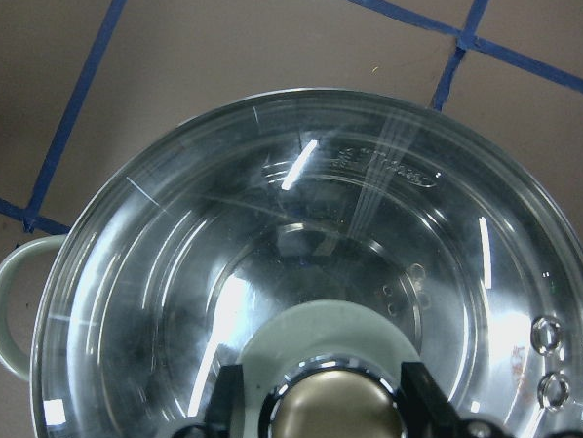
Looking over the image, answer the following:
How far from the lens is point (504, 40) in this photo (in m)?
0.329

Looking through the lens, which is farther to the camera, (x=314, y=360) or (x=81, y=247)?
(x=81, y=247)

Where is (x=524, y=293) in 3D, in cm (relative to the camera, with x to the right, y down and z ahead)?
(10.8, 3.4, 21.1)

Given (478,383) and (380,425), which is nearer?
(380,425)

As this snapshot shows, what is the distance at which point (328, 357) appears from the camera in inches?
5.63

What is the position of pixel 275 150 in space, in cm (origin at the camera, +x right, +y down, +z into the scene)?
(-0.8, -3.4, 22.8)

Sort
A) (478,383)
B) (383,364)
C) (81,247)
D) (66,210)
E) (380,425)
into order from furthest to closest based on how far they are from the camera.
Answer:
(66,210) → (478,383) → (81,247) → (383,364) → (380,425)

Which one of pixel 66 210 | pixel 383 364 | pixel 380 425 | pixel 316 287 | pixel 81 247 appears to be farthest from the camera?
pixel 66 210

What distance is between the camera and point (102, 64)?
1.083 feet

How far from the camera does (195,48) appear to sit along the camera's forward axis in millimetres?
330

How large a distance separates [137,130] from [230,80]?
0.076 meters

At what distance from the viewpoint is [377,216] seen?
10.57 inches

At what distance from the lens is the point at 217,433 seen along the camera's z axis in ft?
0.373

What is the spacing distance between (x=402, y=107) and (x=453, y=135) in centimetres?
2.6

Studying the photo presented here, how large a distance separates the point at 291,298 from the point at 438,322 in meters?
0.090

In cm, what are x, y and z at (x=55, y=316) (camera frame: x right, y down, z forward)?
(-10.2, 4.2, 19.3)

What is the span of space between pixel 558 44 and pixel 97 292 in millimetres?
346

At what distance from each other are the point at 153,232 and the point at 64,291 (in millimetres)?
51

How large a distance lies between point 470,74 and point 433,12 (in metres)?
0.053

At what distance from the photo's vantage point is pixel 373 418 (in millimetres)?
134

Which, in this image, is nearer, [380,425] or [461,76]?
[380,425]

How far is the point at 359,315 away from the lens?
6.48 inches

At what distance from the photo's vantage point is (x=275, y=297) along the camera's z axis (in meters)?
0.289
